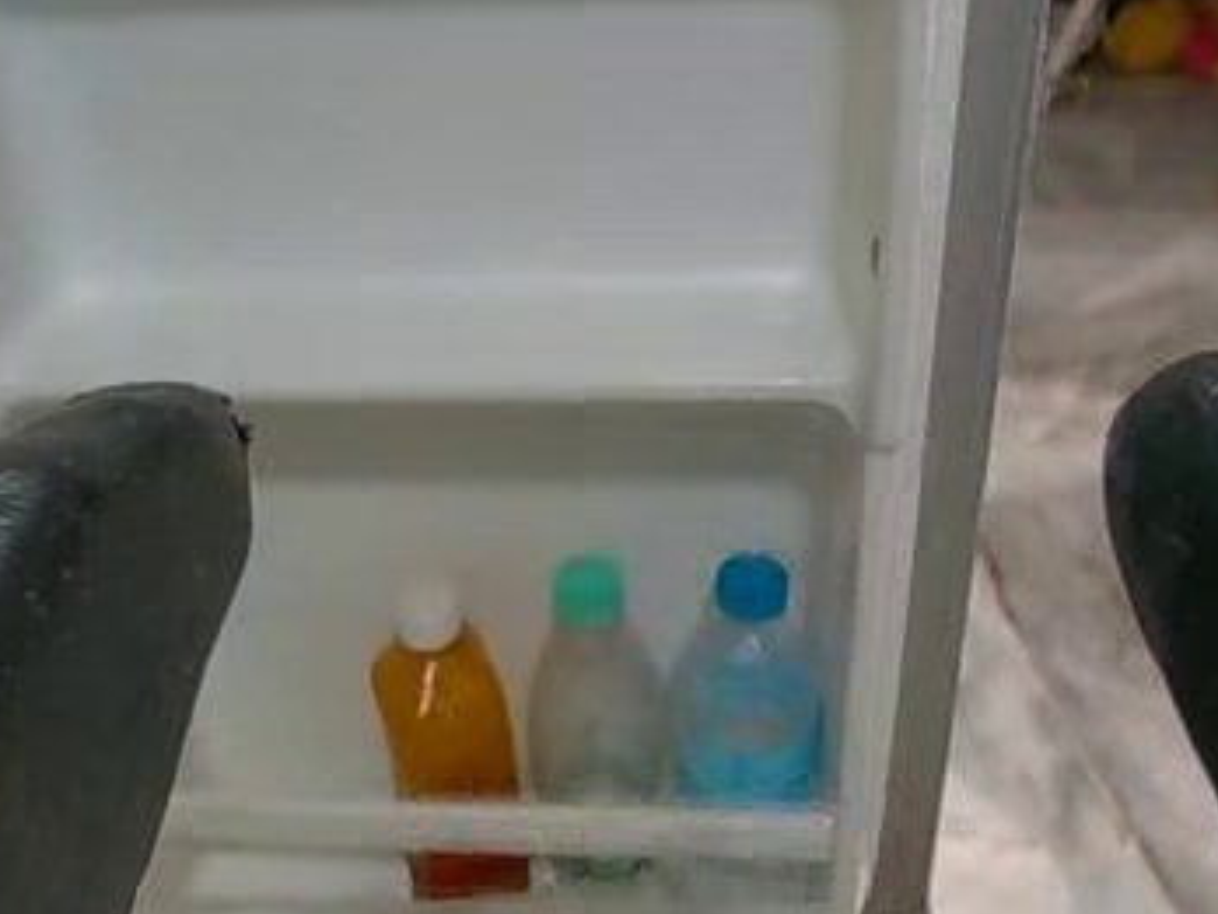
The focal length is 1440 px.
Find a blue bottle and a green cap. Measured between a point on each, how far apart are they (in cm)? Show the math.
Blue bottle: pixel (750, 691), depth: about 59.4 cm
Green cap: pixel (589, 590), depth: about 59.1 cm
Difference across the image: about 7.9 cm
Depth difference = 59.4 - 59.1 = 0.3 cm
Distance = sqrt(difference across the image^2 + depth difference^2) = sqrt(7.9^2 + 0.3^2) = 7.9 cm
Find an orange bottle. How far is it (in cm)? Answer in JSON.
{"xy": [446, 726], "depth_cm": 62.2}
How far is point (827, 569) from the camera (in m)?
0.589
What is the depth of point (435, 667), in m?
0.615
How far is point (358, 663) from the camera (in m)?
0.653
